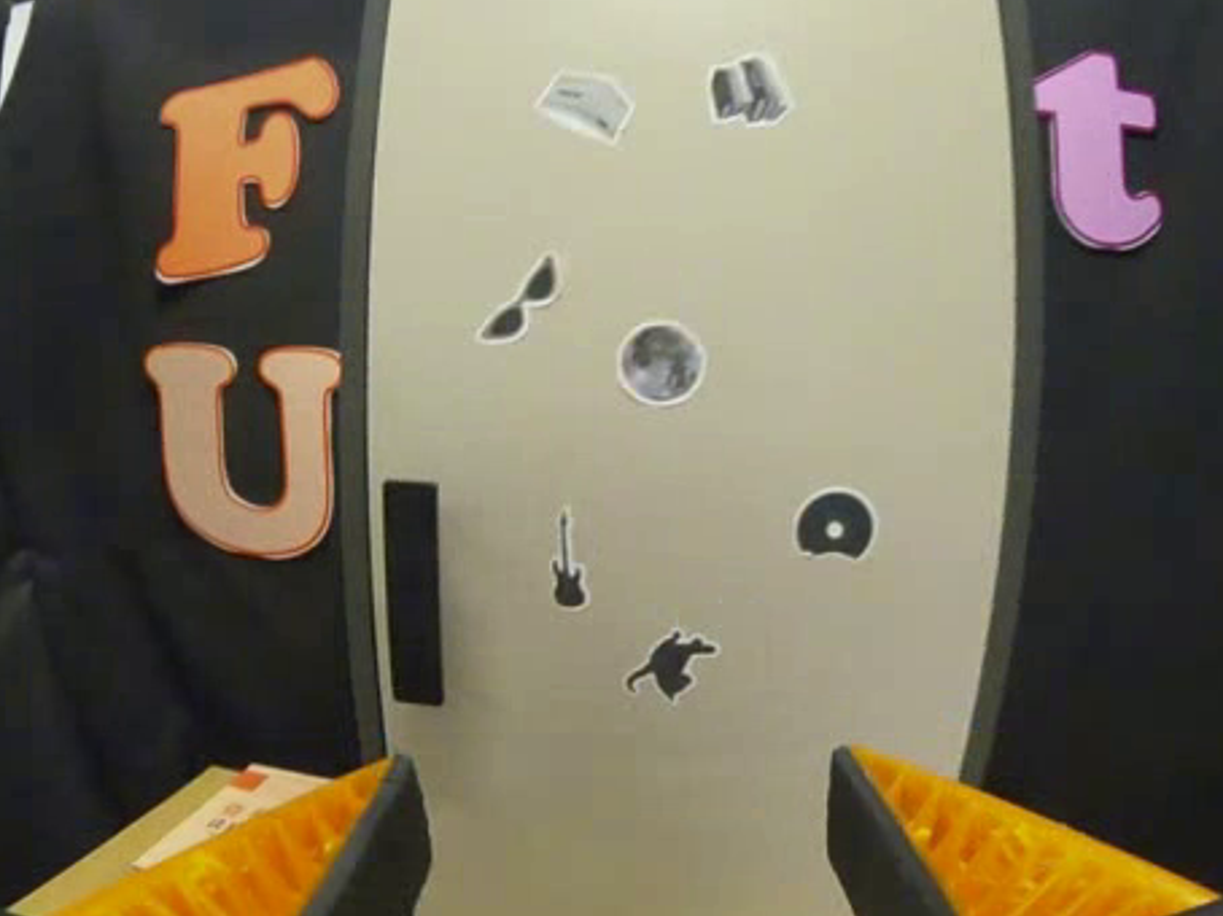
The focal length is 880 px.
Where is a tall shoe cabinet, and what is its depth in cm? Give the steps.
Position in the image: (699, 472)
Opposite edges: (367, 452), (1030, 460)
Size in pixels = √((1030 - 367)² + (460 - 452)²) = 663 px
Physical size ≈ 33.4 cm
Distance = focal length × physical size / size in pixels = 880 × 33.4 / 663 = 44.3 cm
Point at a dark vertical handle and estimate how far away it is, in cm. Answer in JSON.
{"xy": [413, 591], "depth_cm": 43.0}
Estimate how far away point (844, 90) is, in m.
0.40
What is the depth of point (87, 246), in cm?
99.7
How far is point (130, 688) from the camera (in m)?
1.00
